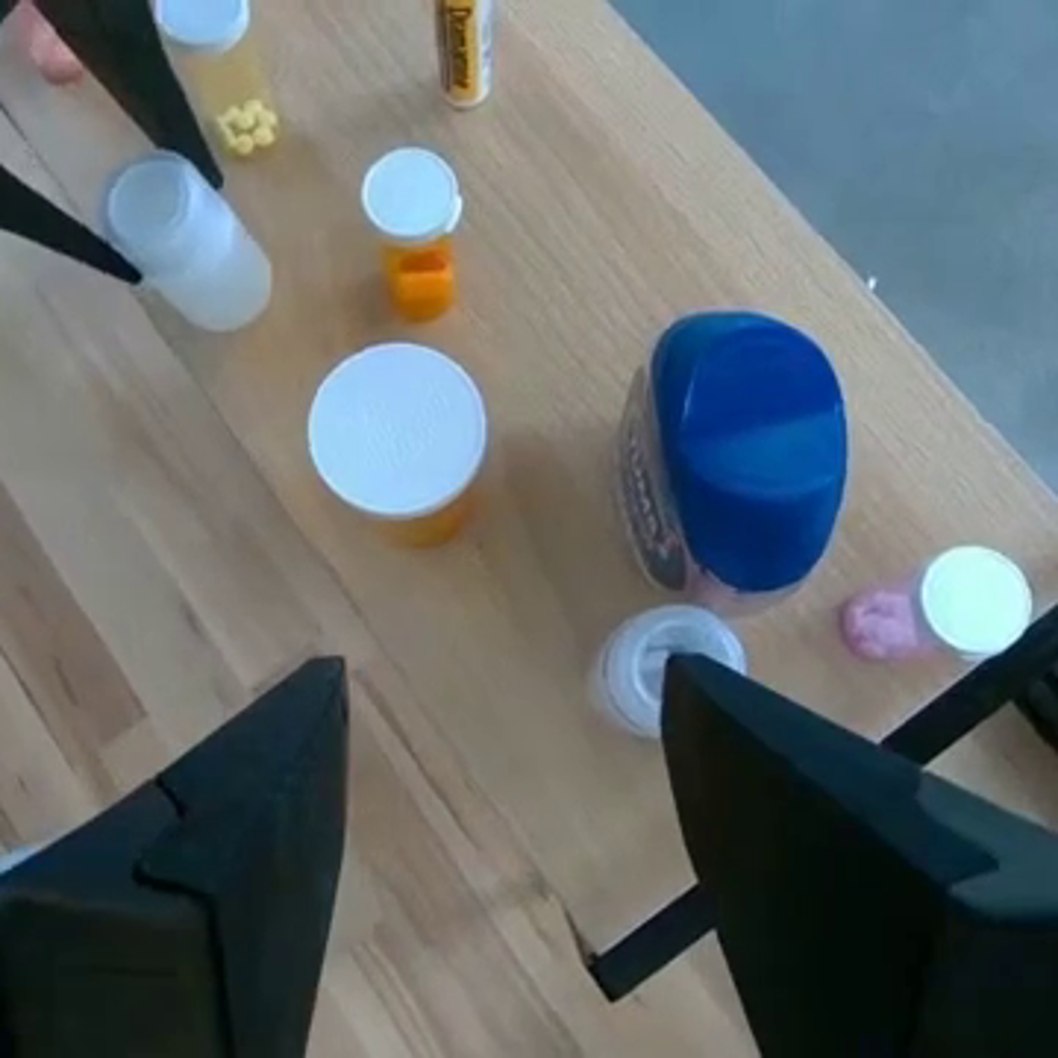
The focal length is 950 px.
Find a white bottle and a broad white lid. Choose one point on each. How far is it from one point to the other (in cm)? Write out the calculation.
White bottle: pixel (171, 224), depth ≈ 26.8 cm
Broad white lid: pixel (977, 592), depth ≈ 22.8 cm
Offset across the image ≈ 22.8 cm
Depth offset = 26.8 - 22.8 = 4.0 cm
Distance = √(offset across the image² + depth offset²) = √(22.8² + 4.0²) = 23.1 cm
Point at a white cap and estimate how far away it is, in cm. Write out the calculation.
Pixel: (395, 421)
Edges: (310, 432), (486, 432)
Size in the image = 486 - 310 = 176 px
Physical size ≈ 4.4 cm
Depth = focal length · physical size / size in the image = 950 · 4.4 / 176 = 23.8 cm
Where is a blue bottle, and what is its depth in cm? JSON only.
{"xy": [736, 424], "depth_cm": 21.1}
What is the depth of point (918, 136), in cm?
139.8
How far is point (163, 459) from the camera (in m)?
0.467
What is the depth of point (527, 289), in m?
0.316
